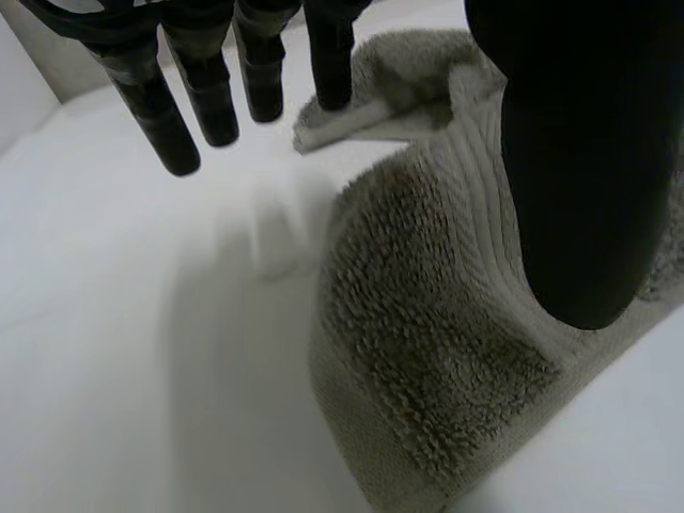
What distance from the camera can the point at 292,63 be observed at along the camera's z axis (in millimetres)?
525

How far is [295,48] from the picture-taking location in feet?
1.848

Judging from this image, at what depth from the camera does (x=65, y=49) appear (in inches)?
23.16

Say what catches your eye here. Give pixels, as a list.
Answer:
- towel (449, 353)

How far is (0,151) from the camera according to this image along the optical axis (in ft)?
1.491

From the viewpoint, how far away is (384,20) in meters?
0.560
